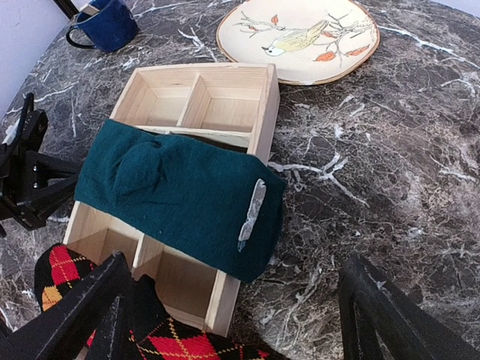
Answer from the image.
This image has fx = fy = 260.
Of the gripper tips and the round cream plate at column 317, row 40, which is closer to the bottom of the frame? The gripper tips are closer to the bottom edge than the round cream plate at column 317, row 40.
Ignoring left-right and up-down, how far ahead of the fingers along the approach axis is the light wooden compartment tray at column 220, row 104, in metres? Approximately 0.225 m.
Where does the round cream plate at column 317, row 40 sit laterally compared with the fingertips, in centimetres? Roughly 9.9 cm to the right for the round cream plate at column 317, row 40.
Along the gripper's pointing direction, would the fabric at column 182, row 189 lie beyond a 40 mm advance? yes
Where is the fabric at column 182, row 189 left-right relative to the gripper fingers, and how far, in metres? 0.039 m to the left to line up with the fabric at column 182, row 189.
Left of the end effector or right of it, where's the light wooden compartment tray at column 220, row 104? I'd say left.
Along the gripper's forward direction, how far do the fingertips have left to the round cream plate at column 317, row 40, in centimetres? 27.1 cm along the approach axis.
